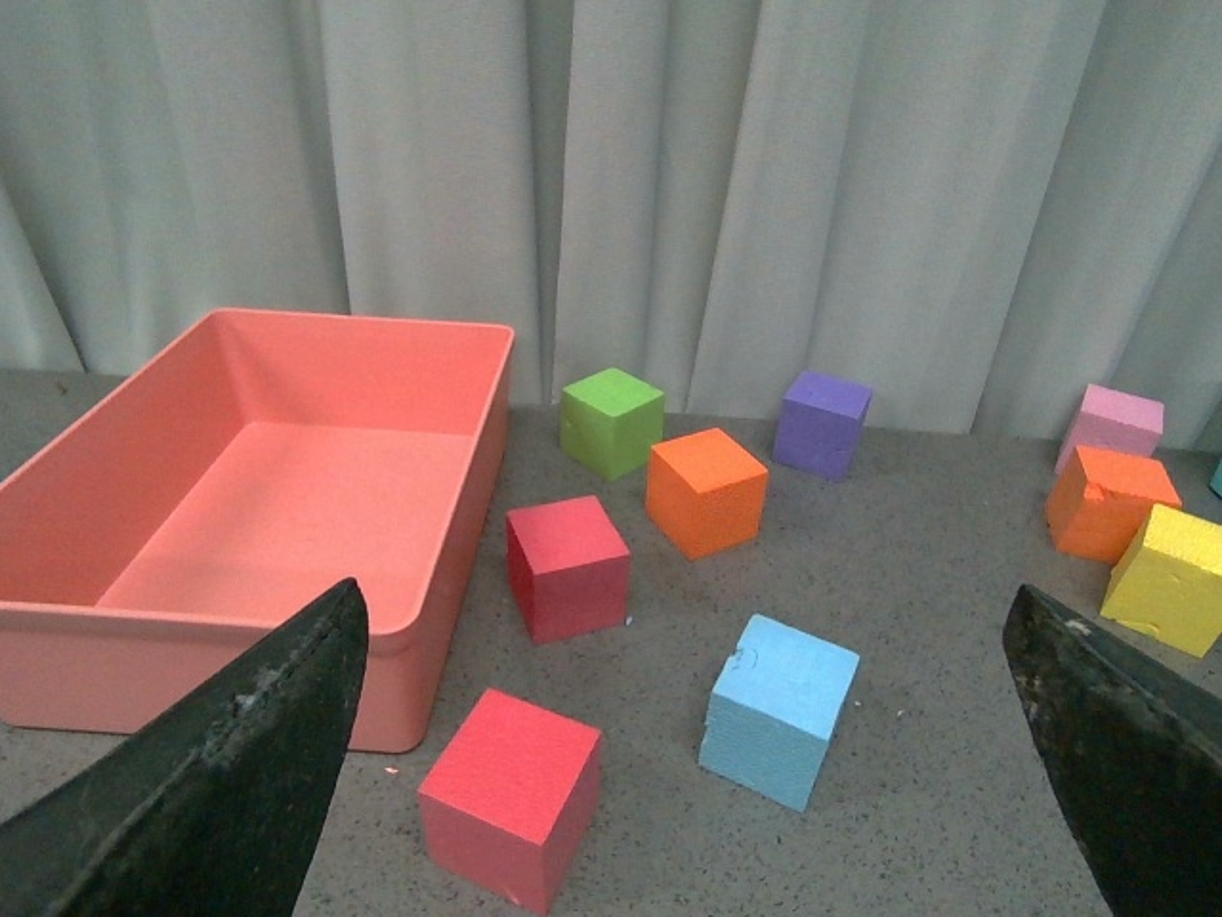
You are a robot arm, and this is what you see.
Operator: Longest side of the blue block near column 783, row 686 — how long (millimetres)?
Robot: It's 82 mm long.
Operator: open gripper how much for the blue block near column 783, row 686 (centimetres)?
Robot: 6 cm
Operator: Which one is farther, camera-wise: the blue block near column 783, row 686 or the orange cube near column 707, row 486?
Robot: The orange cube is the farther one.
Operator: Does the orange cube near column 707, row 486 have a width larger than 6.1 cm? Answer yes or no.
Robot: yes
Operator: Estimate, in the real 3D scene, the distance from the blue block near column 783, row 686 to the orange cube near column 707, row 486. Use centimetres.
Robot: Around 17 cm, point to point.
